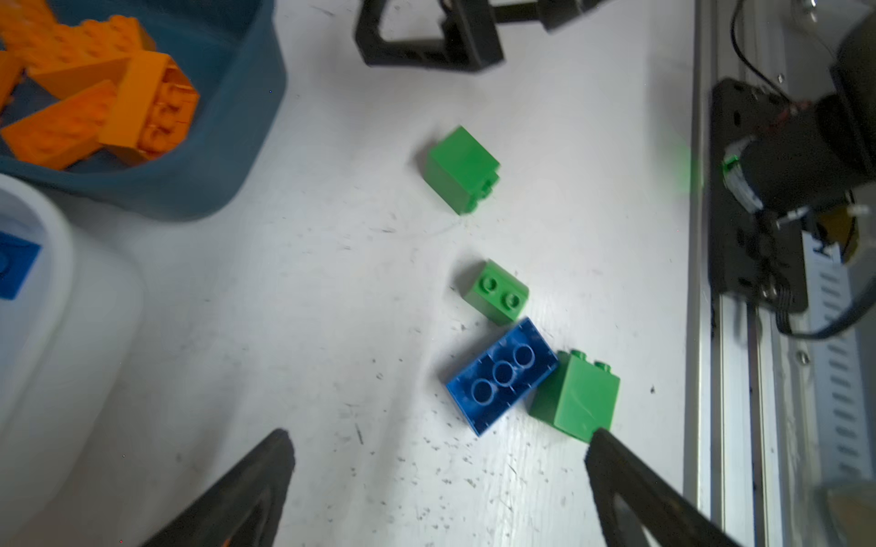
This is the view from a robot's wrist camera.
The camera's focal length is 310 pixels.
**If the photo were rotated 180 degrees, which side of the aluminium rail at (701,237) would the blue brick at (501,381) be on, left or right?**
Right

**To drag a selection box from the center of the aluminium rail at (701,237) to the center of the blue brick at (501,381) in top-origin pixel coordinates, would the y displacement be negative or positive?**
Positive

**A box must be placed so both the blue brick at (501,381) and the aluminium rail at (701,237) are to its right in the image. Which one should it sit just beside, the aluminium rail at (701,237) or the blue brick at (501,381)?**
The blue brick

